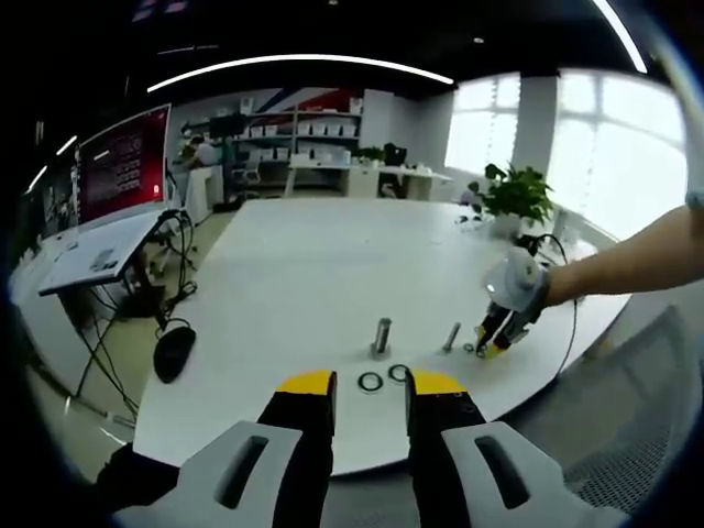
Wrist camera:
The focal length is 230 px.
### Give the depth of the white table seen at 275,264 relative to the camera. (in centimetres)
55.6 centimetres.

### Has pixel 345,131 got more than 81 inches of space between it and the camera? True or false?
True.

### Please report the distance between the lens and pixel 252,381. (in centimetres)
27.5 centimetres.

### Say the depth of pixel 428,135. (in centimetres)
456.6 centimetres.

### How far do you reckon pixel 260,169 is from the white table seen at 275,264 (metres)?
4.983 metres.

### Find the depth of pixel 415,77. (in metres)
3.847 metres.

